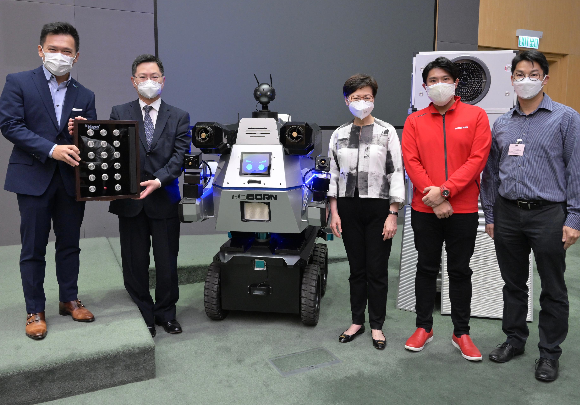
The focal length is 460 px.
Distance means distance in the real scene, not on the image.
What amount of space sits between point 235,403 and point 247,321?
1.01 metres

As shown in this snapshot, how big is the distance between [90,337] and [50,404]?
346 mm

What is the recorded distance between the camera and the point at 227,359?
8.55 ft

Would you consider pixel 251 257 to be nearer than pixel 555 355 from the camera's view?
No

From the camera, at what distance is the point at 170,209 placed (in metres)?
2.83

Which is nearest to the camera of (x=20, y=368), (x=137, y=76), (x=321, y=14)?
(x=20, y=368)

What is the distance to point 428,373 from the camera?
7.99ft

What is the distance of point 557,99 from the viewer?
7.51 meters

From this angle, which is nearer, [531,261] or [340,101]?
[531,261]

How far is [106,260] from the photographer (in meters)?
3.80

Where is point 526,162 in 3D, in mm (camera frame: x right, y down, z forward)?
(1195, -200, 2304)

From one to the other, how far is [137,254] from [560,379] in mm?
2482

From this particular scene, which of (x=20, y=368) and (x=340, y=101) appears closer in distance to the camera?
(x=20, y=368)

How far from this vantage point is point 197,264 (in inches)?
156

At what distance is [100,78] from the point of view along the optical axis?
450cm

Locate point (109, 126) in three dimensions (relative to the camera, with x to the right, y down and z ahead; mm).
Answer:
(-937, -394, 2397)

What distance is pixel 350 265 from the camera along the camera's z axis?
2804 millimetres

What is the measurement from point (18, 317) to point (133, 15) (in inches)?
122

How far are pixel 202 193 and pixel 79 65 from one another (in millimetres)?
2470

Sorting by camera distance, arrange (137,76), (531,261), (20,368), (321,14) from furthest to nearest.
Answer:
(321,14)
(531,261)
(137,76)
(20,368)

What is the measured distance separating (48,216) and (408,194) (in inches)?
96.2

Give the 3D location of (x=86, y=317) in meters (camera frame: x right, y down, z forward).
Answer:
(-1.13, 0.64, 2.55)

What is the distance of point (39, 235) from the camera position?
7.83ft
